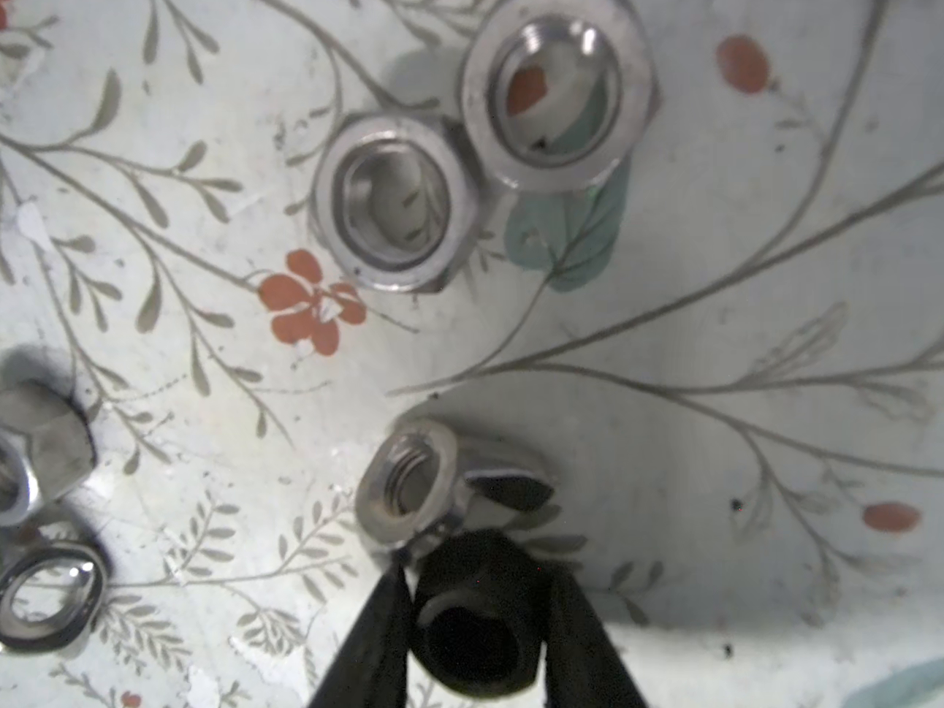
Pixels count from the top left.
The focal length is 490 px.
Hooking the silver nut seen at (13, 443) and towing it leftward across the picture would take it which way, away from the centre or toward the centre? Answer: away from the centre
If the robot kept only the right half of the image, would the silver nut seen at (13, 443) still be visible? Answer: no
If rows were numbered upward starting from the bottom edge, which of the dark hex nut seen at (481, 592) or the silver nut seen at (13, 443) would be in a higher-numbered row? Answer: the silver nut
